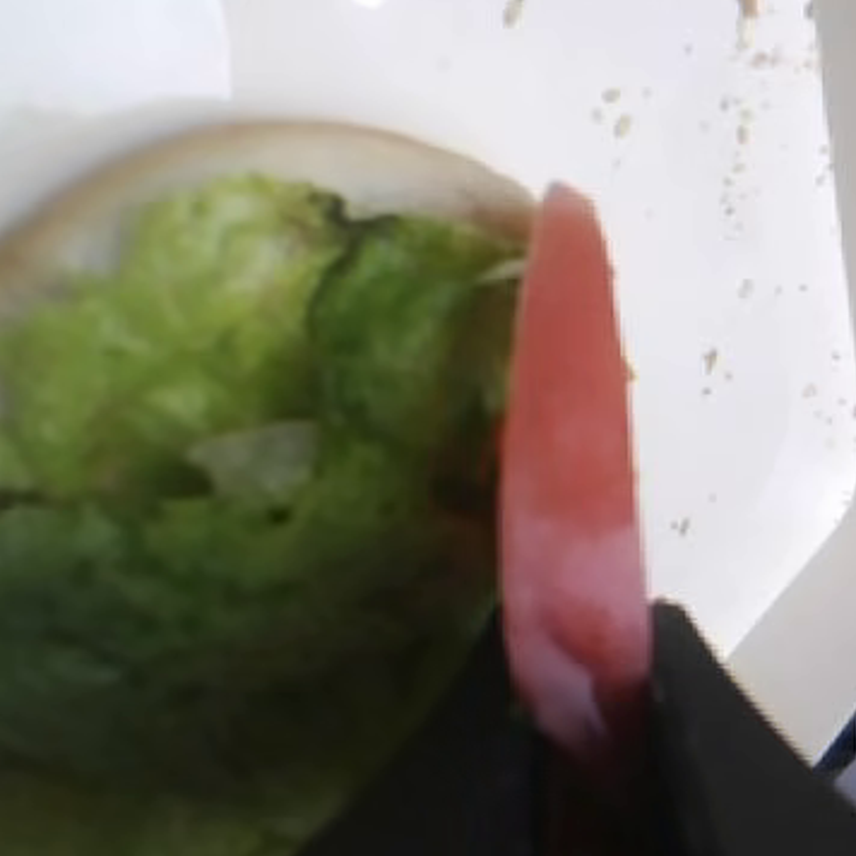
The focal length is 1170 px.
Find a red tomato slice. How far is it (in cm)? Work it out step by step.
Position in the image: (566, 474)
Opposite edges: (506, 621), (648, 609)
Size in the image = √((648 - 506)² + (621 - 609)²) = 143 px
True size ≈ 1.2 cm
Depth = focal length × true size / size in the image = 1170 × 1.2 / 143 = 9.8 cm
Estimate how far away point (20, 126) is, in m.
0.108
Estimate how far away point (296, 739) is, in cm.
12.1
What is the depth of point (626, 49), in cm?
16.2
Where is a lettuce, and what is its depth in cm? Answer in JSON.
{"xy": [171, 544], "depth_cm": 10.4}
